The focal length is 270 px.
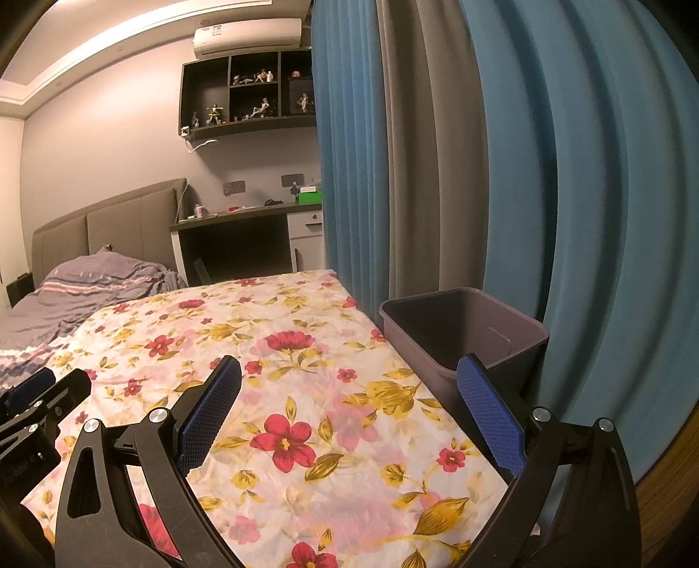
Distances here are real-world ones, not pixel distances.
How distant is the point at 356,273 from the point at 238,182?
1382 millimetres

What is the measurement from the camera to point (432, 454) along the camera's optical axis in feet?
0.752

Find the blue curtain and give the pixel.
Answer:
(590, 197)

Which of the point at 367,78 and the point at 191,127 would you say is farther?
the point at 191,127

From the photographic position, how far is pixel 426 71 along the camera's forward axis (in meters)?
0.465

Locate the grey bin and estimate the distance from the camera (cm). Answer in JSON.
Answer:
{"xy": [463, 332], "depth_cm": 55.5}

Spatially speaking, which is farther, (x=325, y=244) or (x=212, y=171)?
(x=212, y=171)

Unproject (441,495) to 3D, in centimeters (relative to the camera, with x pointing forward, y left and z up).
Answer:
(18.0, -8.4, -19.1)

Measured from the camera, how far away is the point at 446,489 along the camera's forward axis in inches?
7.31

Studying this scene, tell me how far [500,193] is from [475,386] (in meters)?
0.442

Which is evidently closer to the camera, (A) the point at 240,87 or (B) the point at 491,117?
(B) the point at 491,117

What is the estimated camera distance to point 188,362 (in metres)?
0.388

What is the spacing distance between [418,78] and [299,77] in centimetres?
154.8

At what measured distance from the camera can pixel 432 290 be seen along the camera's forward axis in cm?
64.1

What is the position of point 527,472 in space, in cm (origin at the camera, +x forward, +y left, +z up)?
(4.1, -4.1, -4.3)

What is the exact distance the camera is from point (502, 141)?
0.364m

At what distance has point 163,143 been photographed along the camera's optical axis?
153.4 centimetres

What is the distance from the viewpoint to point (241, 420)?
0.279 metres

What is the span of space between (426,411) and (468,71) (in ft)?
1.998
